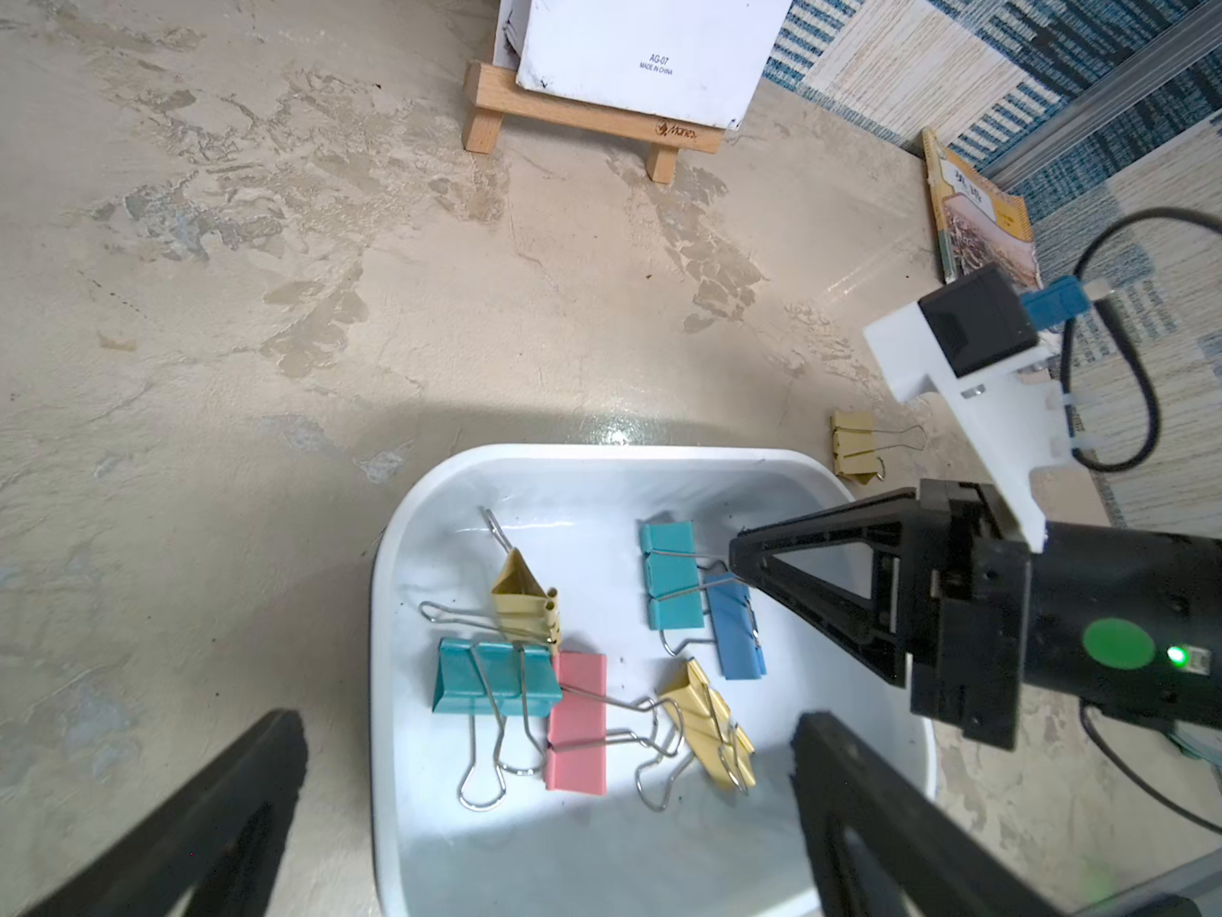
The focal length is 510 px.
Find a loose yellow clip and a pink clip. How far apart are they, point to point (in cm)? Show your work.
Loose yellow clip: pixel (851, 444), depth: about 39.1 cm
Pink clip: pixel (578, 723), depth: about 22.1 cm
Offset in the image plane: about 24.5 cm
Depth offset = 39.1 - 22.1 = 17.0 cm
Total distance = sqrt(offset in the image plane^2 + depth offset^2) = sqrt(24.5^2 + 17.0^2) = 29.8 cm
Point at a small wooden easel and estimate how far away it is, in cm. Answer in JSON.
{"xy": [583, 118], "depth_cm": 32.3}
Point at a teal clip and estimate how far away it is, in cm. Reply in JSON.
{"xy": [670, 575], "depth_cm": 26.7}
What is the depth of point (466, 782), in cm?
20.5
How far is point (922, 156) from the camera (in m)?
0.695
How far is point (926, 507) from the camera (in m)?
0.192
